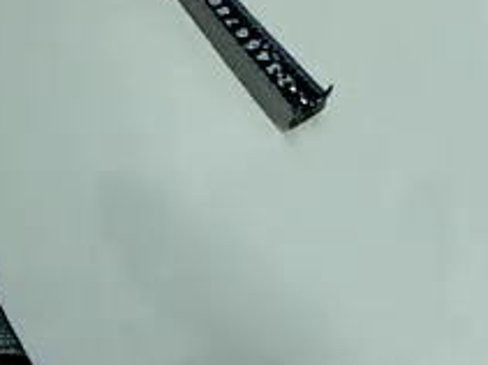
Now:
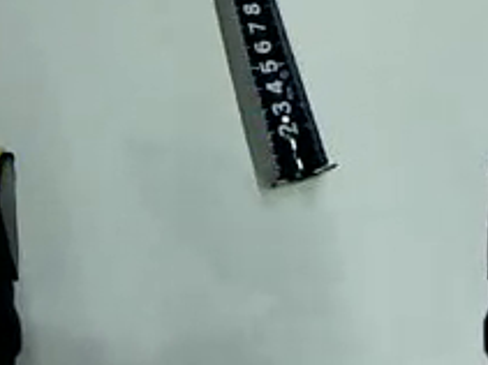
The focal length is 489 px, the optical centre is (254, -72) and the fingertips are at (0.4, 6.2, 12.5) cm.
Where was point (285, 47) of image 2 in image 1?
[259, 28]
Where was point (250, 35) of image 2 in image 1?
[230, 27]
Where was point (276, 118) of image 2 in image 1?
[273, 76]
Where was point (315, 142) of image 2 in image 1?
[308, 82]
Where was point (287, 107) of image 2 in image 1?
[277, 66]
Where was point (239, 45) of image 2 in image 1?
[225, 36]
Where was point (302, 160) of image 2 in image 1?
[303, 97]
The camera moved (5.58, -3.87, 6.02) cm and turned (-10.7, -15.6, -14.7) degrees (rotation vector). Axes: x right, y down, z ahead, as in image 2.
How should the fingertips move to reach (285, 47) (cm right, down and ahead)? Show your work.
Match in image 1: (259, 28)
Lens distortion: small
Corrected for the turn = (259, 28) rotated by (10.7, 15.6, 14.7) degrees = (379, -47)
Parallax in x = 379 - 285 = 94 px
Pixels from centre = 379 - 254 = 125 px
Depth = (focal length * move right - pixels from centre * move ahead) / parallax = (489 * 5.58 - 125 * 6.02) / 94 = (2728.62 - 752.5) / 94 = 1976.12 / 94 = 21.0 cm
Right of the camera ~ 1.4 cm
Down from the camera ~ 5.3 cm
From the fingertips = (right, down, depth) - fingertips = (1.4, 5.3, 21.0) - (0.4, 6.2, 12.5) = (1.0, -0.9, 8.5) cm
Between the fingers? no
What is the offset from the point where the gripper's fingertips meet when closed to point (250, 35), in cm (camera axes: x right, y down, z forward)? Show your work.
Match in image 1: (230, 27)
Lens distortion: small
Corrected for the turn = (230, 27) rotated by (10.7, 15.6, 14.7) degrees = (350, -56)
Parallax in x = 350 - 250 = 100 px
Pixels from centre = 350 - 254 = 96 px
Depth = (focal length * move right - pixels from centre * move ahead) / parallax = (489 * 5.58 - 96 * 6.02) / 100 = (2728.62 - 577.92) / 100 = 2150.7 / 100 = 21.5 cm
Right of the camera = (x - centre x) * depth / focal length = (250 - 254) * 21.5 / 489 = -0.2 cm
Down from the camera = (y - centre y) * depth / focal length = (35 - (-72)) * 21.5 / 489 = 4.7 cm
From the fingertips = (right, down, depth) - fingertips = (-0.2, 4.7, 21.5) - (0.4, 6.2, 12.5) = (-0.6, -1.5, 9.0) cm
Between the fingers? no
